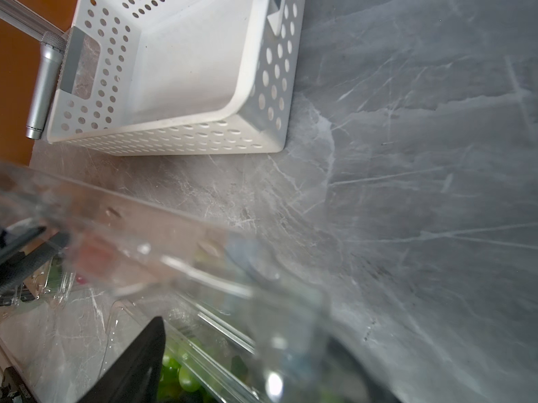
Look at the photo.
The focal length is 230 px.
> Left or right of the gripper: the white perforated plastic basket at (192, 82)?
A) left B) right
A)
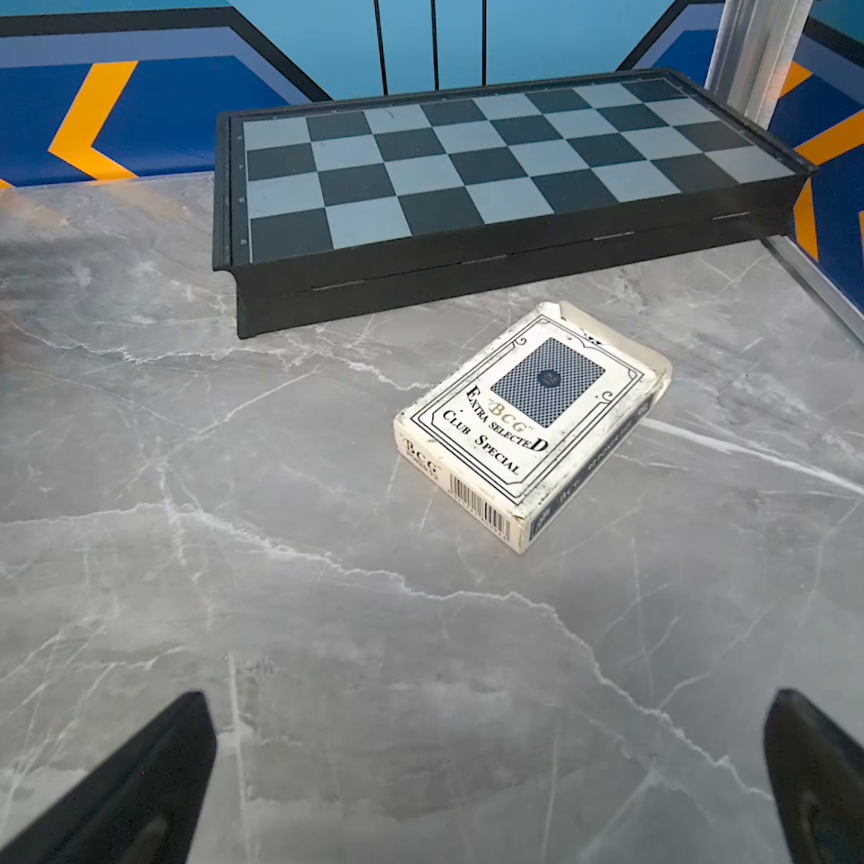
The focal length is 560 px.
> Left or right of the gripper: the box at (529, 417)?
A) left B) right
B)
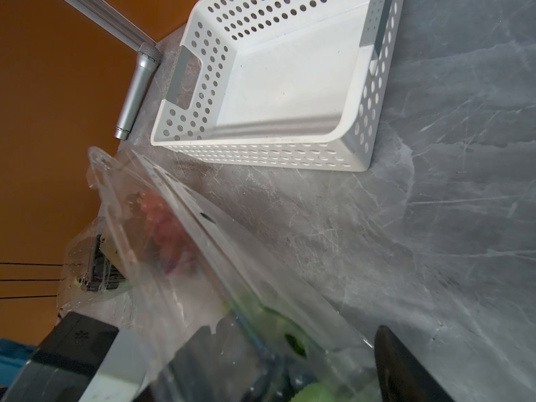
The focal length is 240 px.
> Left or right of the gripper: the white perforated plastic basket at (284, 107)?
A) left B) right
A)
